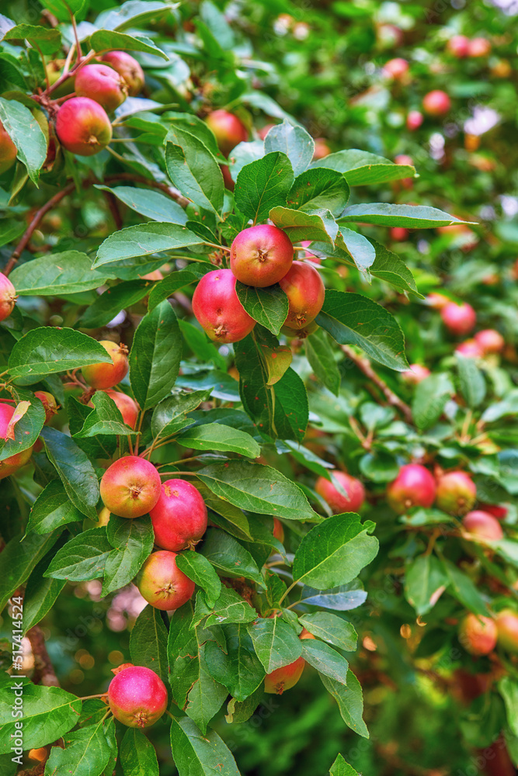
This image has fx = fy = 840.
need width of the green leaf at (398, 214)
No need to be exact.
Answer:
Approx. 37 millimeters.
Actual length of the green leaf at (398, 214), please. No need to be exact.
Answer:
Approx. 77 millimeters.
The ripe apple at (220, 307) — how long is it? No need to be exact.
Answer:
Approx. 45 millimeters.
